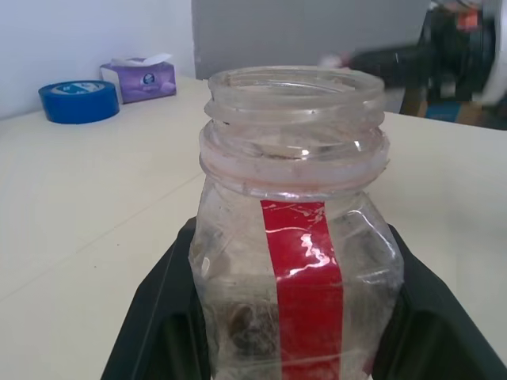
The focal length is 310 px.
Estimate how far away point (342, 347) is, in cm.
6.2
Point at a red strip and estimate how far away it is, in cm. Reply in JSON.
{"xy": [305, 293], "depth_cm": 5.7}
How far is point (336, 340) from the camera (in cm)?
6.1
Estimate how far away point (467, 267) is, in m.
0.245
